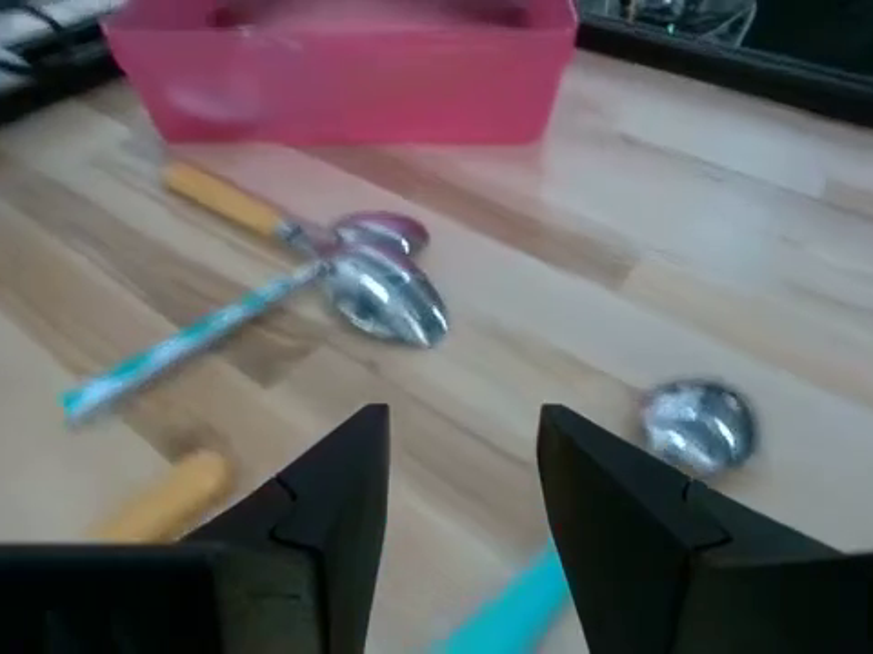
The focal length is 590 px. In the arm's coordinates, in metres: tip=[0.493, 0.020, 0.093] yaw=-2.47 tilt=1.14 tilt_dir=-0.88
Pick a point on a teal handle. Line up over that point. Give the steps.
Teal handle: pixel (530, 607)
Going straight down, the gripper lands at: (463, 609)
Error right in the picture ≈ 0.019 m
Error up in the picture ≈ -0.004 m
Picture right, in the arm's axes = (cos(yaw), sin(yaw)) = (cos(-2.47), sin(-2.47)) = (-0.783, -0.622)
Picture up, in the arm's axes = (-sin(yaw), cos(yaw)) = (0.622, -0.783)
Move = error right × picture right + error up × picture up = 0.019 × (-0.783, -0.622) + (-0.004) × (0.622, -0.783) = (-0.017, -0.009) m
Goal = tip + move = (0.493, 0.020) + (-0.017, -0.009) = (0.476, 0.011) m
Length of the move = √((-0.017)² + (-0.009)²) = 0.019 m
Lined up already (within 0.02 m)? 0.019 < 0.02, so yes
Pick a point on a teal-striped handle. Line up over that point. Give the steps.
Teal-striped handle: pixel (140, 366)
Going straight down, the gripper lands at: (463, 609)
Error right in the picture ≈ -0.117 m
Error up in the picture ≈ 0.084 m
Picture right, in the arm's axes = (cos(yaw), sin(yaw)) = (cos(-2.47), sin(-2.47)) = (-0.783, -0.622)
Picture up, in the arm's axes = (-sin(yaw), cos(yaw)) = (0.622, -0.783)
Move = error right × picture right + error up × picture up = -0.117 × (-0.783, -0.622) + 0.084 × (0.622, -0.783) = (0.144, 0.007) m
Goal = tip + move = (0.493, 0.020) + (0.144, 0.007) = (0.637, 0.027) m
Length of the move = √(0.144² + 0.007²) = 0.144 m
Lined up already (within 0.02 m)? 0.144 ≥ 0.02, so no
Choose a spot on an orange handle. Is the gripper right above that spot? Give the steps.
Orange handle: pixel (202, 188)
Going straight down, the gripper lands at: (463, 609)
Error right in the picture ≈ -0.123 m
Error up in the picture ≈ 0.205 m
Picture right, in the arm's axes = (cos(yaw), sin(yaw)) = (cos(-2.47), sin(-2.47)) = (-0.783, -0.622)
Picture up, in the arm's axes = (-sin(yaw), cos(yaw)) = (0.622, -0.783)
Move = error right × picture right + error up × picture up = -0.123 × (-0.783, -0.622) + 0.205 × (0.622, -0.783) = (0.224, -0.084) m
Goal = tip + move = (0.493, 0.020) + (0.224, -0.084) = (0.717, -0.064) m
Length of the move = √(0.224² + (-0.084)²) = 0.239 m
Lined up (within 0.02 m)? 0.239 ≥ 0.02, so no
